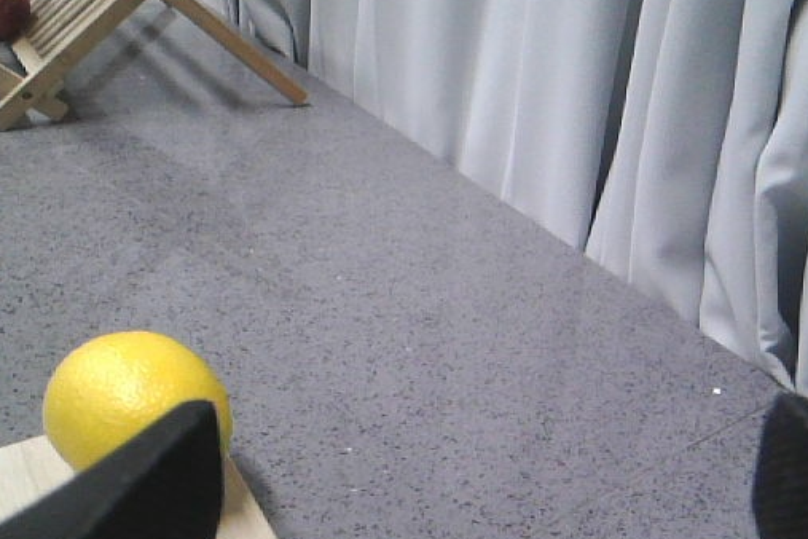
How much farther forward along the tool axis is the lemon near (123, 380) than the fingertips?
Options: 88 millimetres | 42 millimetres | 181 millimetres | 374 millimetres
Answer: 181 millimetres
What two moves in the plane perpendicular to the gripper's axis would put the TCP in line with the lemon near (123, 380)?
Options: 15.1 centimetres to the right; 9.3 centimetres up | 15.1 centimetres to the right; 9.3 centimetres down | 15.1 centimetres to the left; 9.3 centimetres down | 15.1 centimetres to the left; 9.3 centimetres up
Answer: 15.1 centimetres to the left; 9.3 centimetres down
